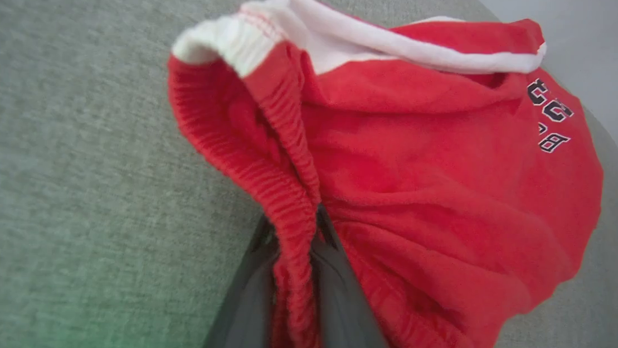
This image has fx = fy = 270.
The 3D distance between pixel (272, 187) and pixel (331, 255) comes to 2.4 centimetres.
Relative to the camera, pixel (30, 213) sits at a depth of 6.7 centimetres.
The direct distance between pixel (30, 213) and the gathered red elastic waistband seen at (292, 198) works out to 6.7 centimetres.
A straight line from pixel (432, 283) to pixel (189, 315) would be 8.0 centimetres long.
